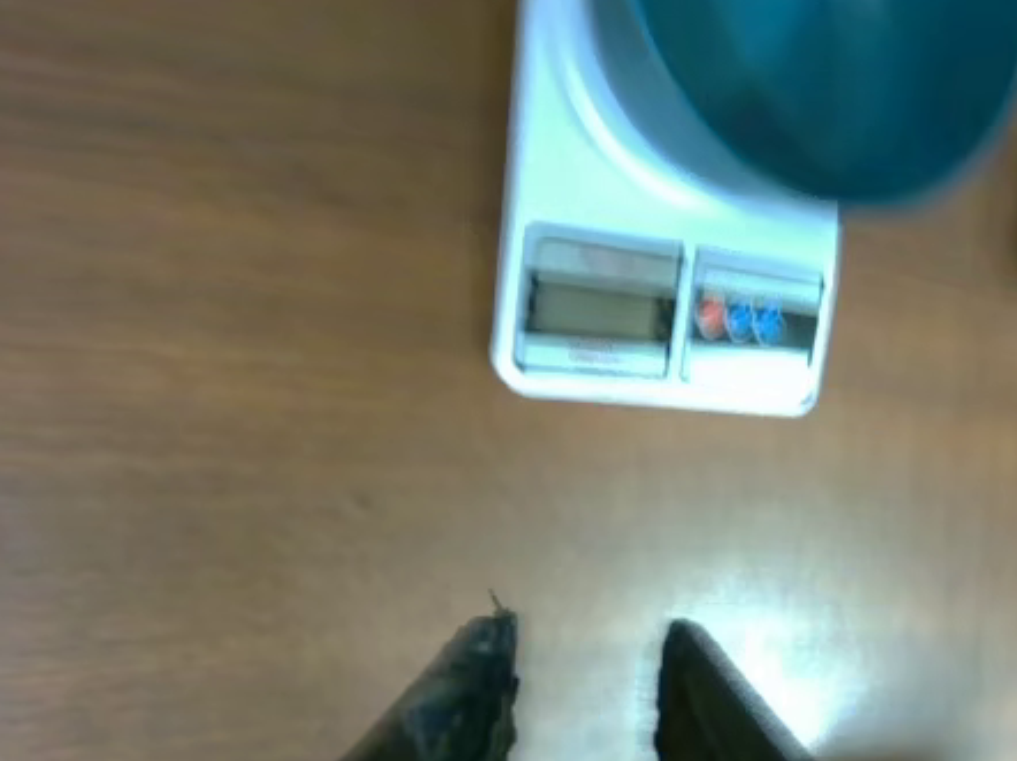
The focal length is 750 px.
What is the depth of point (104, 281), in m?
0.245
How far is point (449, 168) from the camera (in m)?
0.289
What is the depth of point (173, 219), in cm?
25.2
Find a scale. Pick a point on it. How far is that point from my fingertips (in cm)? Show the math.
Where the fingertips would meet: at (592, 658), depth: about 9.5 cm
Scale: at (668, 279), depth: about 30.6 cm
Forward = object depth - fingertip depth = 30.6 - 9.5 = 21.1 cm
Right of the fingertips: about 2.9 cm
Down from the fingertips: about -8.1 cm
Distance = sqrt(forward^2 + right^2 + down^2) = sqrt(21.1^2 + 2.9^2 + (-8.1)^2) = 22.8 cm
